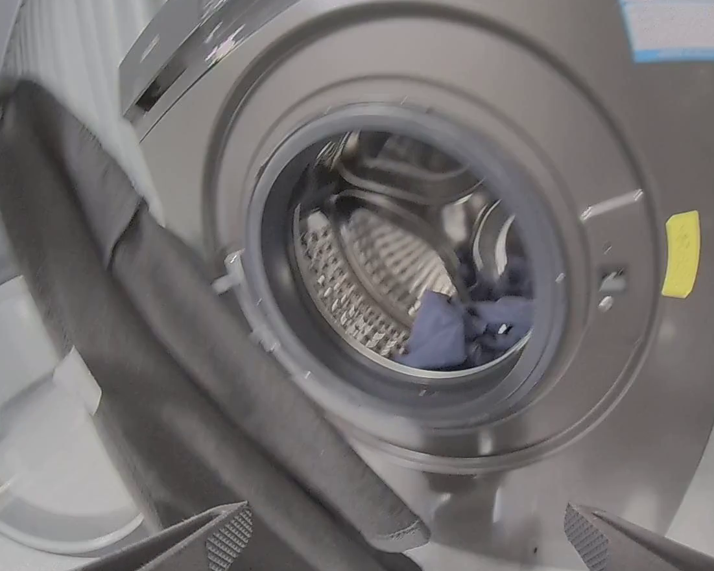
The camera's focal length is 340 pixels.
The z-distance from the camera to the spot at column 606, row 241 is 19 cm.
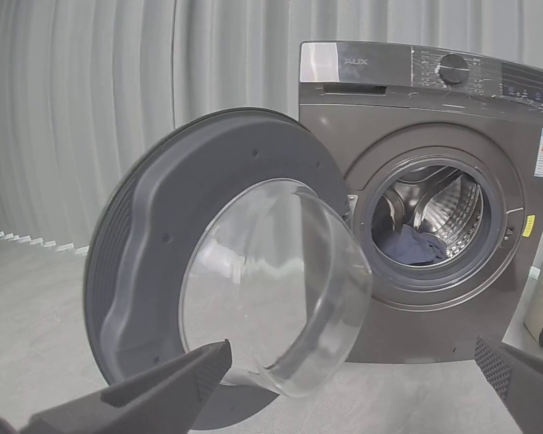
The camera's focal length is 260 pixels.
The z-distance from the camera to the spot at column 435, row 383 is 53 cm.
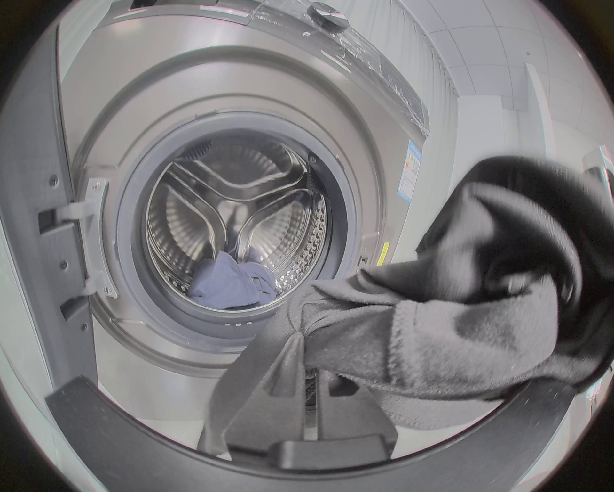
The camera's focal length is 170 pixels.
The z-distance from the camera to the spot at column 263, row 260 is 52 cm.
